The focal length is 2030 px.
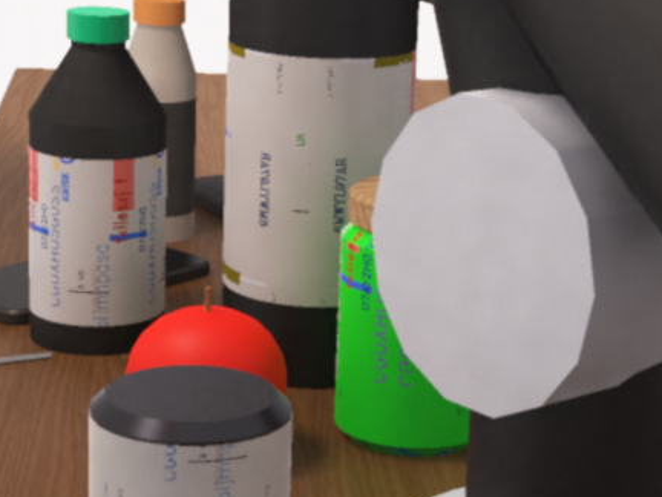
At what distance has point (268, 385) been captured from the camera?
54.3 cm

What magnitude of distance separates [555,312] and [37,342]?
443mm

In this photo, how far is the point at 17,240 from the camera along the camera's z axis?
1.177 m

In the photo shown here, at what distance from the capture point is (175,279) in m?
1.098

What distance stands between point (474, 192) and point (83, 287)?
0.384 m

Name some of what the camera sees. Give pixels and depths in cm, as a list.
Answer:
- bottle (97, 194): 96.0 cm

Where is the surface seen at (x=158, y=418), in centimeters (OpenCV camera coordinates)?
(-4.4, 4.3, 51.7)

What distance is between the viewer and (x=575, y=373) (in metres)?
0.606

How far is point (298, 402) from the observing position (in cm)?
92.7

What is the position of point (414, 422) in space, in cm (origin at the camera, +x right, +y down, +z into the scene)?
(3.5, 7.3, 85.5)

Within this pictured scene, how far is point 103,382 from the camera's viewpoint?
945mm

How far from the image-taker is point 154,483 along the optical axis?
0.516 m

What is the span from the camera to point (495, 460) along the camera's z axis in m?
0.660
